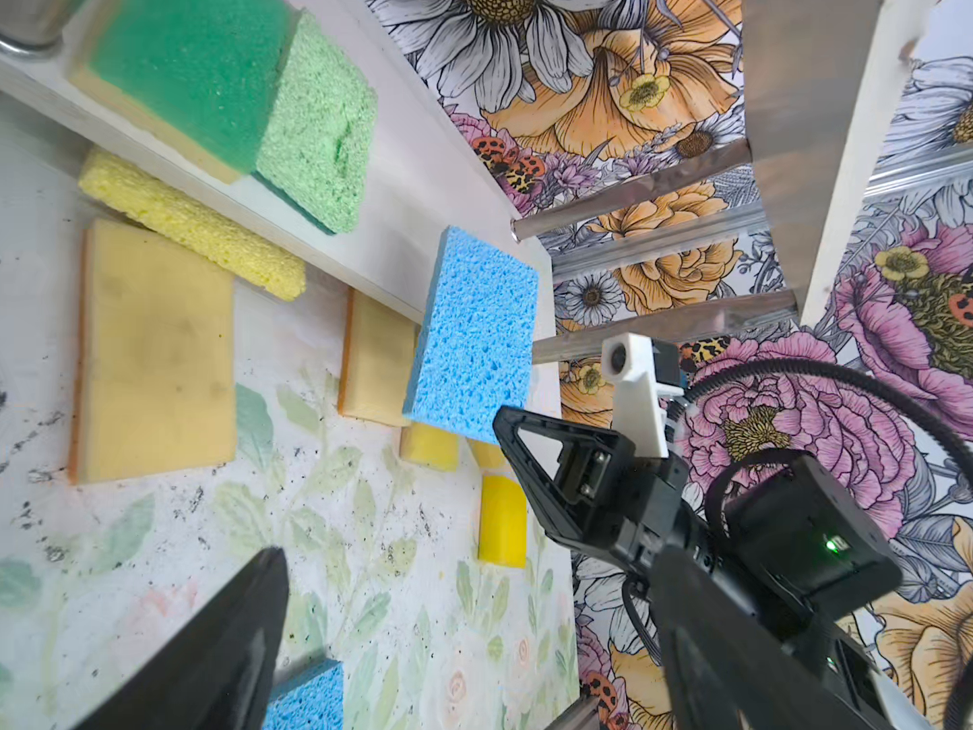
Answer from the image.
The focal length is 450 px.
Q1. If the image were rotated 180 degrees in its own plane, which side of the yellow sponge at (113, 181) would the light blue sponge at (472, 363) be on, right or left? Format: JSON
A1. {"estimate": "left"}

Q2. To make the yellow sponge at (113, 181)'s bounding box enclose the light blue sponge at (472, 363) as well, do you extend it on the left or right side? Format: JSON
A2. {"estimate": "right"}

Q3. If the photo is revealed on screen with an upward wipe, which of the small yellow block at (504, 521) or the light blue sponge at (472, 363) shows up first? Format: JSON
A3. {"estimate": "the small yellow block"}

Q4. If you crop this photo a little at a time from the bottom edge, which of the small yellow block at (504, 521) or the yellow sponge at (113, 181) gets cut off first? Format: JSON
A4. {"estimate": "the small yellow block"}

